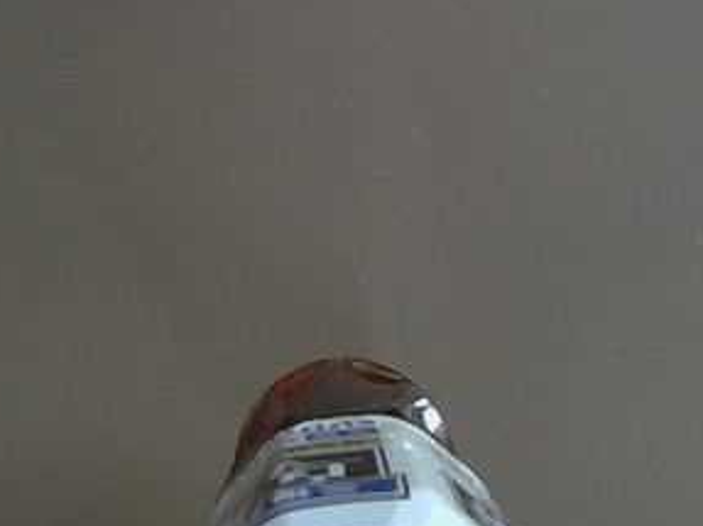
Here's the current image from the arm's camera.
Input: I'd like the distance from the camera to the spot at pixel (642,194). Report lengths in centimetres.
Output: Approximately 39.3 centimetres
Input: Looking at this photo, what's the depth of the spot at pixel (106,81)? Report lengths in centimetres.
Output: Approximately 39.5 centimetres
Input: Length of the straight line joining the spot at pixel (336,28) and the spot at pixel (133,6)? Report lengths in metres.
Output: Approximately 0.073 metres
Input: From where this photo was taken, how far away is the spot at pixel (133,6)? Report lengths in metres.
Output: Approximately 0.395 metres
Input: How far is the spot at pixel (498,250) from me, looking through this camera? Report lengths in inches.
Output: Approximately 15.5 inches
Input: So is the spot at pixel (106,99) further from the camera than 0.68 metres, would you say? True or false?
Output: False
